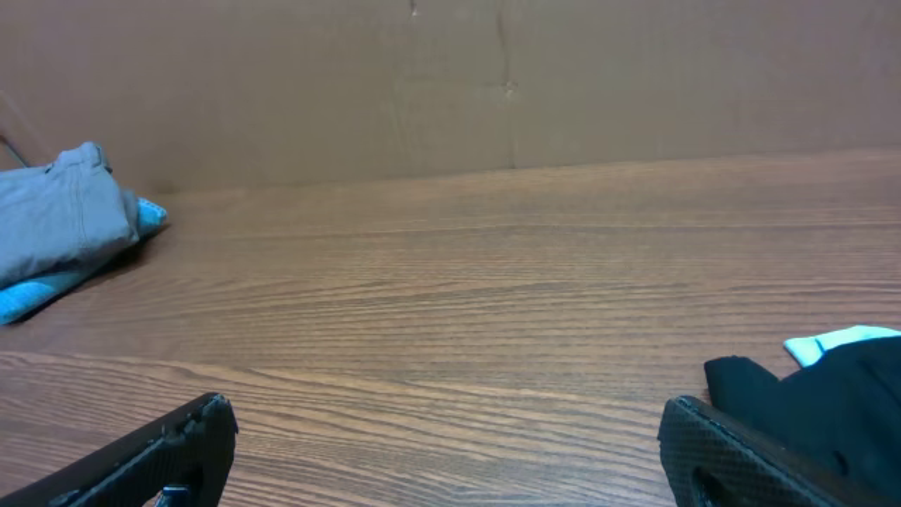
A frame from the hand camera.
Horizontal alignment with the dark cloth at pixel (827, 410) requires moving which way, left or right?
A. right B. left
A
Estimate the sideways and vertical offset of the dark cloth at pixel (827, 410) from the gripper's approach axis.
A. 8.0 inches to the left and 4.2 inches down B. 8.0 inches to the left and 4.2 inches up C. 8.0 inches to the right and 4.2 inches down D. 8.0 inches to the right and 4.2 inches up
C
